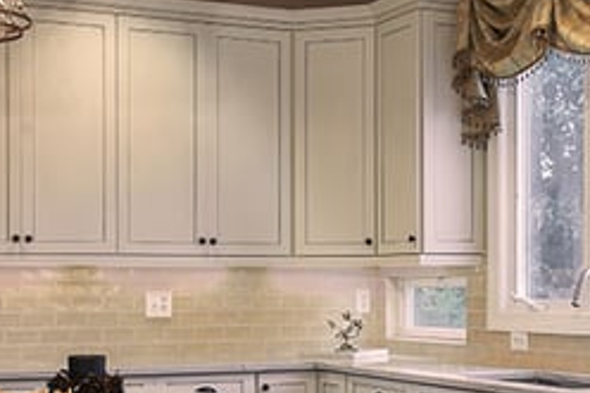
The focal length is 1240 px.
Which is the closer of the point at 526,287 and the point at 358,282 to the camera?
the point at 526,287

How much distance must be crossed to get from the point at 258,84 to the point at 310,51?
1.00 ft

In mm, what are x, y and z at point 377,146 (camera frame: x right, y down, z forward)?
(382, -230, 5773)

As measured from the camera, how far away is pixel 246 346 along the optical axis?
6164 millimetres

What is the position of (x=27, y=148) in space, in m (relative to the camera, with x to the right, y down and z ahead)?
(-1.15, -0.20, 5.48)

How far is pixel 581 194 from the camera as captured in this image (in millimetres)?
4987

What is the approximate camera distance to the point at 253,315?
6212 millimetres

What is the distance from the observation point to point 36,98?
5.51 metres

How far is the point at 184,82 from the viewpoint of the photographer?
5802 mm

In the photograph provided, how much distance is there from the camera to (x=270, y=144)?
5.94 meters

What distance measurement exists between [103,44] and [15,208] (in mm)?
838

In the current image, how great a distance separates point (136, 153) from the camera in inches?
224

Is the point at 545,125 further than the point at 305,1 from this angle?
No

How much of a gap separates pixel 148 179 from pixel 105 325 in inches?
29.4

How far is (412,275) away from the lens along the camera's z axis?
6.18m

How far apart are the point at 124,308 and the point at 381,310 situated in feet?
4.41

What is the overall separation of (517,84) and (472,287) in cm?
94

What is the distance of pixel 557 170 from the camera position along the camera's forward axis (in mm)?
5151

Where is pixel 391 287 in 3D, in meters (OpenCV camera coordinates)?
(0.50, 0.47, 6.37)

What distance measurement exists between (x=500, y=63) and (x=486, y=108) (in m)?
0.27
